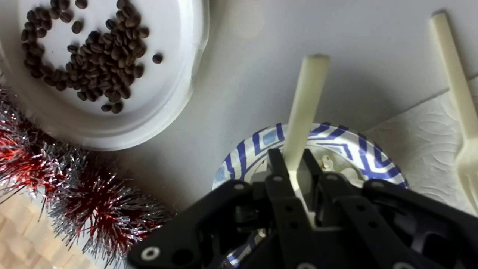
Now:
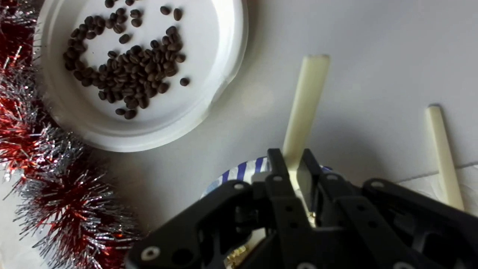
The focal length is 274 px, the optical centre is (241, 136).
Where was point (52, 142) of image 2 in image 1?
[55, 160]
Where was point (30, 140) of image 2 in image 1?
[35, 162]
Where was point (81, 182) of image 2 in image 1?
[98, 188]
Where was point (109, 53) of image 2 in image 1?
[68, 48]
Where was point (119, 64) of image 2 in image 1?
[84, 58]
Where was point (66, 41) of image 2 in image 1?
[20, 47]
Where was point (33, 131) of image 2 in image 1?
[33, 153]
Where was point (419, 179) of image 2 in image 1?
[428, 101]
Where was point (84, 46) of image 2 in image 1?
[40, 47]
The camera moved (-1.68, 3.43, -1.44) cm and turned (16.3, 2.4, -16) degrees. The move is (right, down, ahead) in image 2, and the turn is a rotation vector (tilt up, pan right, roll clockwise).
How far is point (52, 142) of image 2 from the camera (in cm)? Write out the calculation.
Match in image 1: (55, 160)
Lens distortion: small
Without the rotation = (55, 160) rotated by (-16.3, -2.4, 16) degrees = (19, 184)
Parallax in y = 184 - 142 = 42 px
Pixels from centre = 184 - 136 = 48 px
Depth = (focal length * move down - pixels from centre * move ahead) / parallax = (274 * 3.43 - 48 * (-1.44)) / 42 = (939.82 - (-69.12)) / 42 = 1008.94 / 42 = 24.0 cm
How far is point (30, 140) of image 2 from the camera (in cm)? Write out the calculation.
Match in image 1: (35, 162)
Lens distortion: small
Without the rotation = (35, 162) rotated by (-16.3, -2.4, 16) degrees = (-2, 180)
Parallax in y = 180 - 140 = 40 px
Pixels from centre = 180 - 136 = 44 px
Depth = (focal length * move down - pixels from centre * move ahead) / parallax = (274 * 3.43 - 44 * (-1.44)) / 40 = (939.82 - (-63.36)) / 40 = 1003.18 / 40 = 25.1 cm
